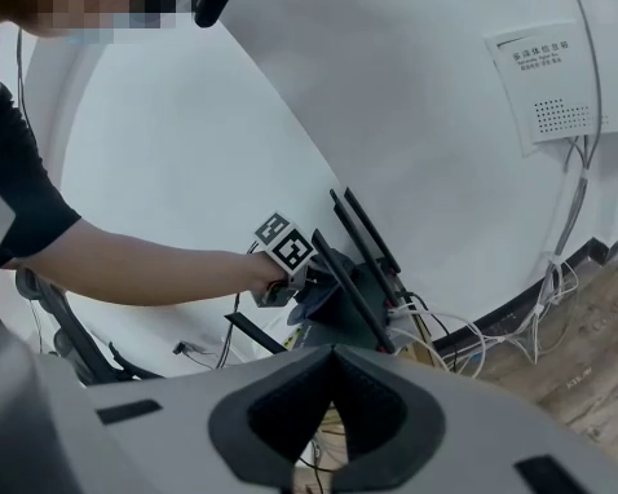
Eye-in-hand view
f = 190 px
Along the viewing direction, how far away is point (x=291, y=149)? Round it.
Answer:
15 inches
Tell me the distance from the viewpoint to point (x=277, y=98). Round it.
Answer:
13 inches
Find the distance between point (x=243, y=95) and the camera. Round it.
Answer:
13 inches
How far would I have to move to get from point (x=261, y=88) to point (x=291, y=149) in a straight line? Round it.
Answer:
6 inches
Which of these is closer to the viewer: point (x=276, y=79) or point (x=261, y=88)?
Answer:
Point (x=276, y=79)
